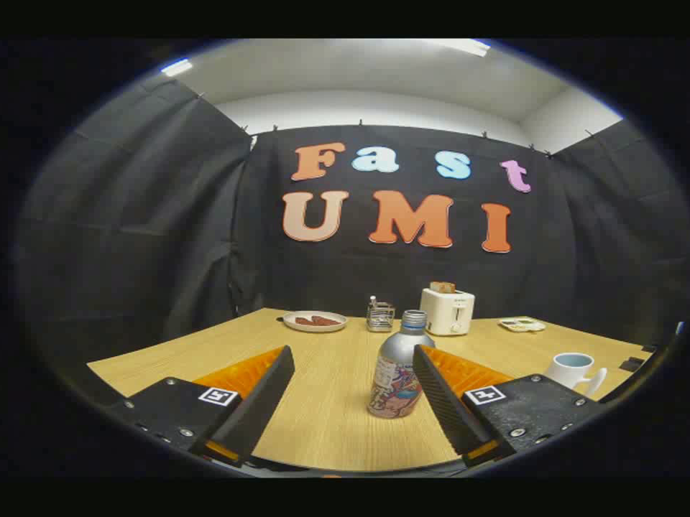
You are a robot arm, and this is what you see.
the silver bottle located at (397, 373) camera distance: 213 mm
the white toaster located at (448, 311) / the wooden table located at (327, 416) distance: 453 mm
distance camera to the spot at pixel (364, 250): 845 mm
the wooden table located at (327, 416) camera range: 229 mm
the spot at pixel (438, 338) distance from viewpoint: 552 mm
